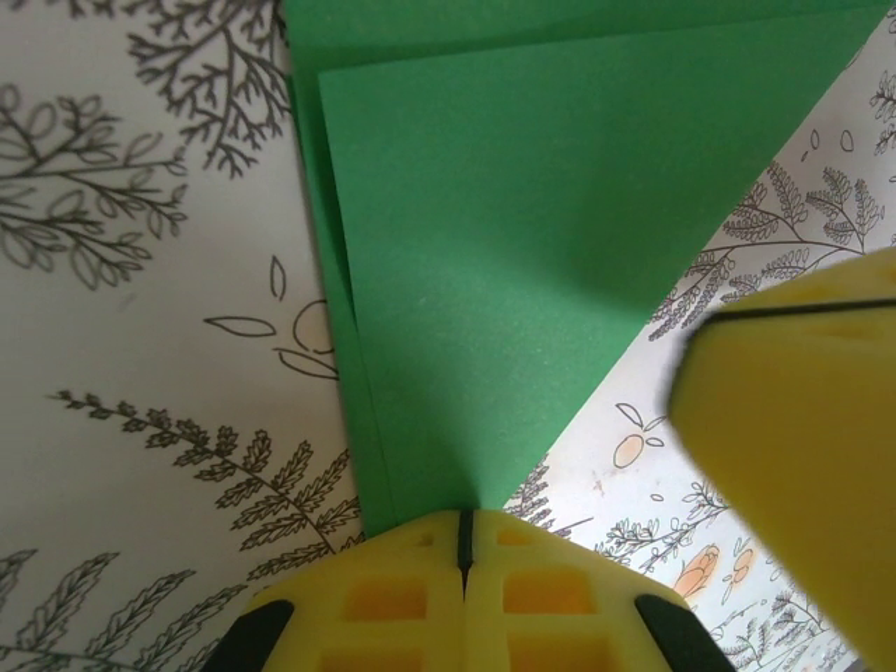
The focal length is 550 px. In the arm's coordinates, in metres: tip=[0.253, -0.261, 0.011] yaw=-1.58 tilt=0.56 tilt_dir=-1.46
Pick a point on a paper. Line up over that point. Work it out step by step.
Paper: pixel (532, 210)
Where the gripper would land: (459, 532)
Error right in the picture ≈ 0.012 m
Error up in the picture ≈ 0.054 m
Picture right, in the arm's axes = (cos(yaw), sin(yaw)) = (cos(-1.58), sin(-1.58)) = (-0.009, -1.000)
Picture up, in the arm's axes = (-sin(yaw), cos(yaw)) = (1.000, -0.009)
Move = error right * picture right + error up * picture up = 0.012 * (-0.009, -1.000) + 0.054 * (1.000, -0.009) = (0.054, -0.012) m
Target = tip + move = (0.253, -0.261) + (0.054, -0.012) = (0.307, -0.273) m
Length of the move = sqrt(0.054^2 + (-0.012)^2) = 0.055 m
Lined up already (within 0.02 m)? 0.055 >= 0.02, so no
